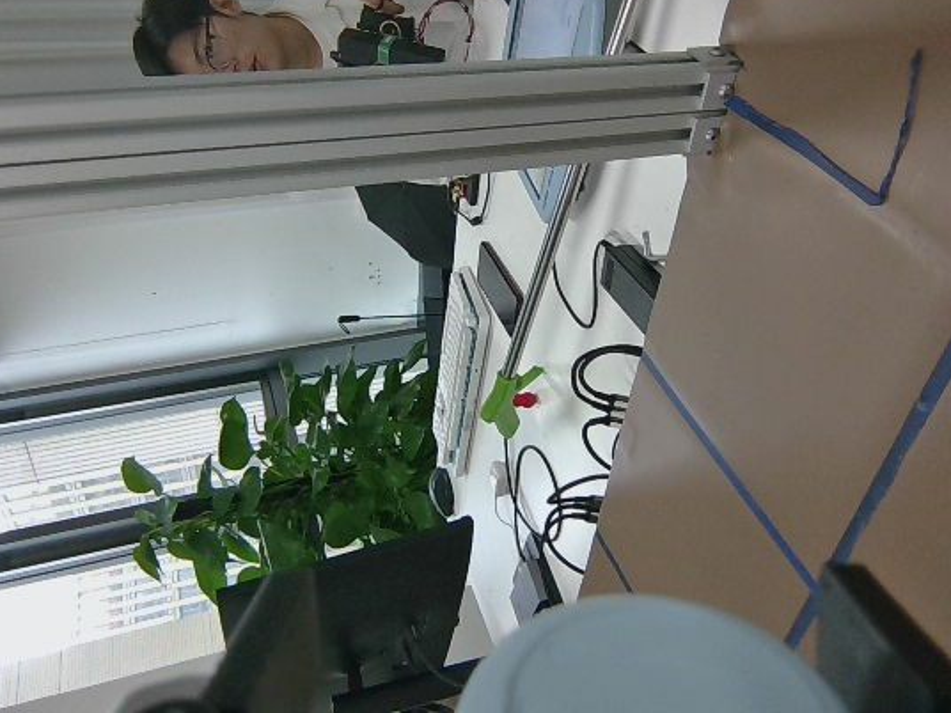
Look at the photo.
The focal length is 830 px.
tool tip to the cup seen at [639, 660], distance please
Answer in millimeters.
45
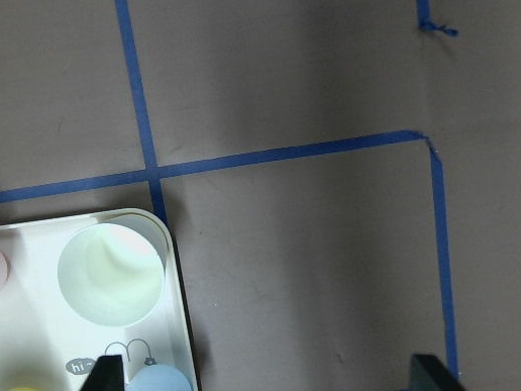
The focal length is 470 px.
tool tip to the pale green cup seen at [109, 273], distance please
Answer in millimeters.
271
